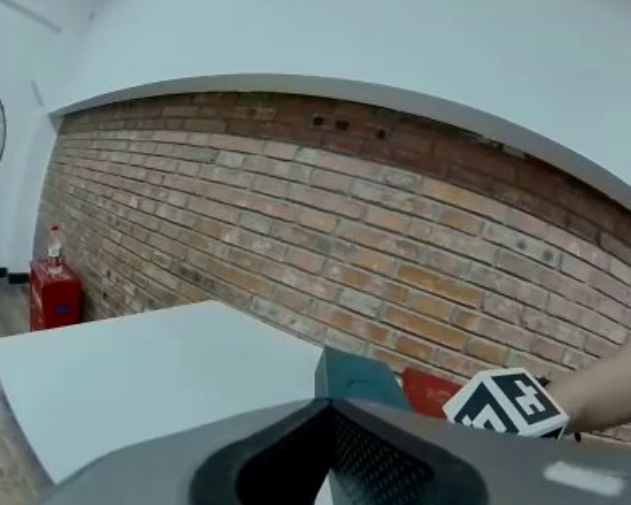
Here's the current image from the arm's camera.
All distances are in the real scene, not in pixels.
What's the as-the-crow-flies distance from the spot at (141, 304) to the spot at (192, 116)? Looks like 0.774 metres.
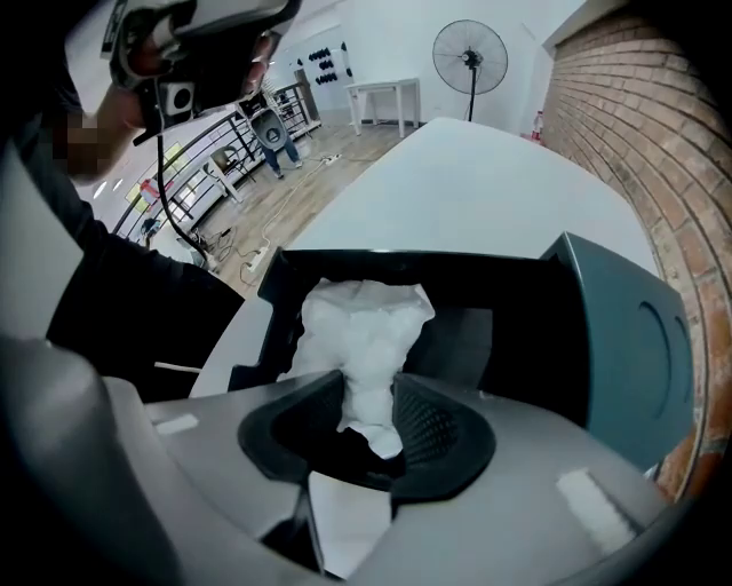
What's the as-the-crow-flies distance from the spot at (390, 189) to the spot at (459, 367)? Looks like 0.216 metres.
